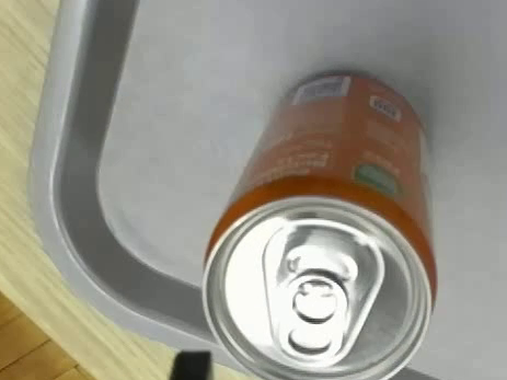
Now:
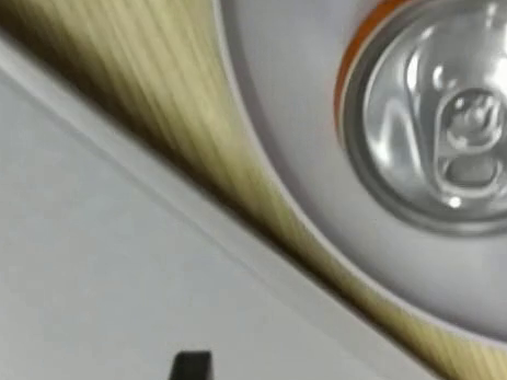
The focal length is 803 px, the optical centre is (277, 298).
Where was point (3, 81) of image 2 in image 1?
out of view
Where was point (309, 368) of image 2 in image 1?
out of view
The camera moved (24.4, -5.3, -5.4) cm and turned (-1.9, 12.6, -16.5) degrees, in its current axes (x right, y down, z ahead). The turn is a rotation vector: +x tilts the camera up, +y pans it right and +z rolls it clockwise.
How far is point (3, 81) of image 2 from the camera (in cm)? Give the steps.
Same point in image 1: out of view, so can't triangulate
Depth ≈ 26.1 cm
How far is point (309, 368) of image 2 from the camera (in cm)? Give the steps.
Same point in image 1: out of view, so can't triangulate
Depth ≈ 31.4 cm
